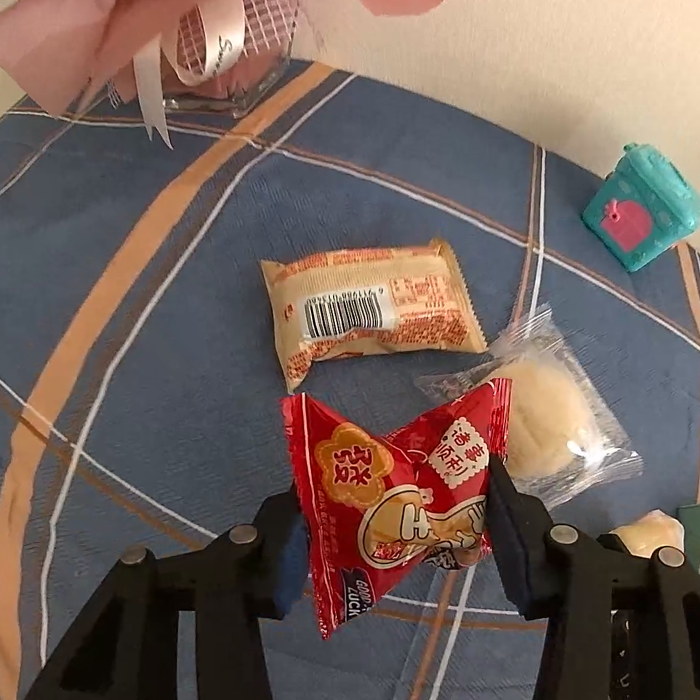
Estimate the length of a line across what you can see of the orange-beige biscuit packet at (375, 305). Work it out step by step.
Real span ≈ 9.1 cm
Edge pixels: (274, 326), (465, 287)
Apparent span = √((465 − 274)² + (326 − 287)²) = 195 px
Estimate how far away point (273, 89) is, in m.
0.250
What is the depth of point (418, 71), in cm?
27.6
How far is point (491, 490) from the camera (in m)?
0.096
